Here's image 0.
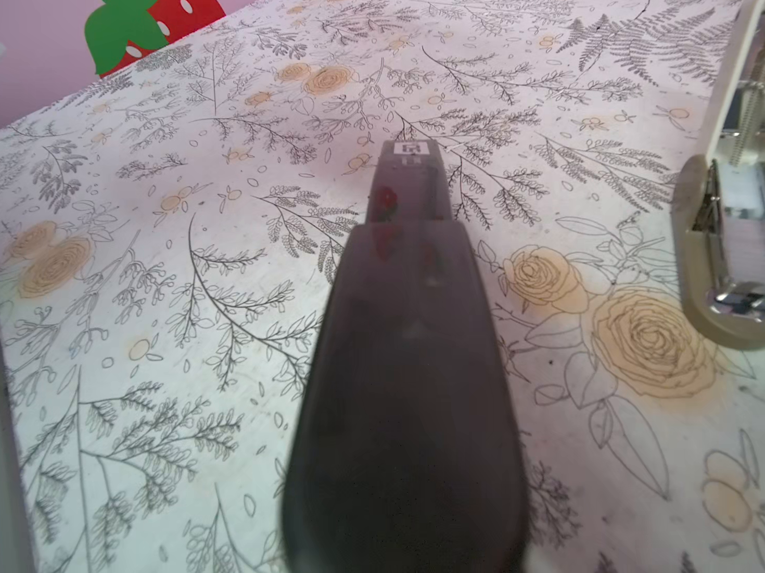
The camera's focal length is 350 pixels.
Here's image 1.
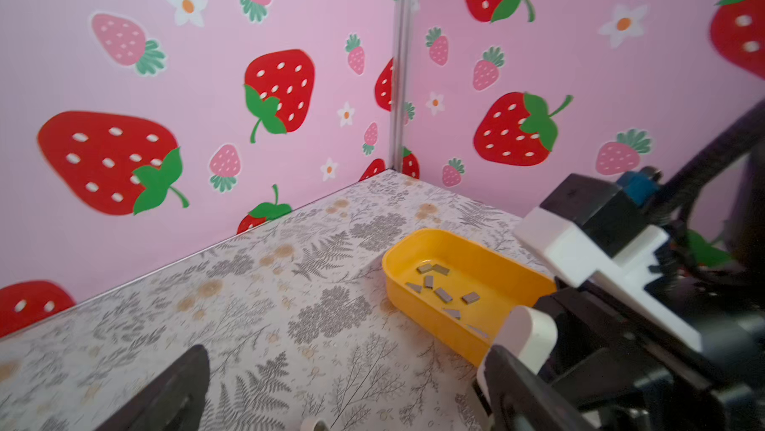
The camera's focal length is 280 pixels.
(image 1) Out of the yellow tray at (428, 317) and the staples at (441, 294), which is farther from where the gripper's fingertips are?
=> The staples
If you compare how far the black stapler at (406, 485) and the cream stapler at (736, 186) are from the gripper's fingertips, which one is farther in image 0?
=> The cream stapler
